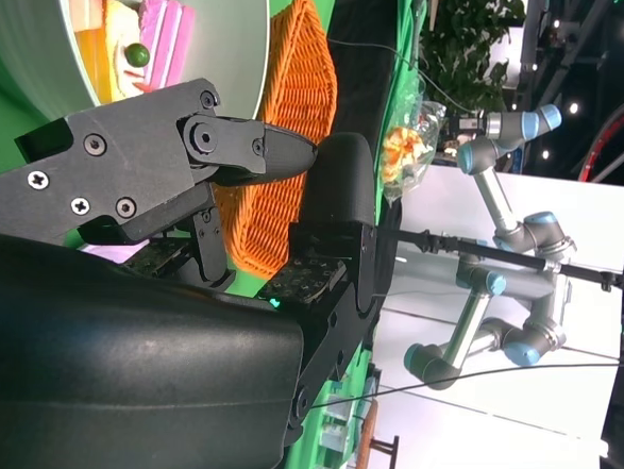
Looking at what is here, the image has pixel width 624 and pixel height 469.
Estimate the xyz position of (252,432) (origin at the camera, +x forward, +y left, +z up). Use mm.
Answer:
(89, 13, -43)

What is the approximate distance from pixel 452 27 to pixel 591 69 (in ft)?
6.442

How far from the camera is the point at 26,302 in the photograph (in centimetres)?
6.1

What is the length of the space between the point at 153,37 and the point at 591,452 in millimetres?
2009

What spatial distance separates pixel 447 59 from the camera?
3579mm

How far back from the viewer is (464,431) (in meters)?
1.698

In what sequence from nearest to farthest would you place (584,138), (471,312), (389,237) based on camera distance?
1. (389,237)
2. (471,312)
3. (584,138)

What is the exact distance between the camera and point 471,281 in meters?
1.398

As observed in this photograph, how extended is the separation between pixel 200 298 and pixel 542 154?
17.120 feet

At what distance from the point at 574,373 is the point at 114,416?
6.520 feet

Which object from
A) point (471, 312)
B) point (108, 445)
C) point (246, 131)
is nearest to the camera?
point (108, 445)

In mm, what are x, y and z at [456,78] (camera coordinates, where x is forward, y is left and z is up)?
(3643, -1291, 1397)

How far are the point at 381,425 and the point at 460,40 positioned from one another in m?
3.253

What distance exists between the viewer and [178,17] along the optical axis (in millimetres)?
298

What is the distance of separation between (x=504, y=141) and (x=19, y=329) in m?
1.298

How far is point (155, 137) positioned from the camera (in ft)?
0.329

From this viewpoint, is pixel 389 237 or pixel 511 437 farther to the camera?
pixel 511 437

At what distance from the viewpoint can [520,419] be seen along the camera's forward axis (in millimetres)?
1663

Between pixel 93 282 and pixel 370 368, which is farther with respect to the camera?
pixel 370 368

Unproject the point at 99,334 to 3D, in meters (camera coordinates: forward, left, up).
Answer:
(0.065, 0.034, -0.016)

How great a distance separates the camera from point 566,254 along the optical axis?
1.549 m

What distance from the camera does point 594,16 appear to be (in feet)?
13.896
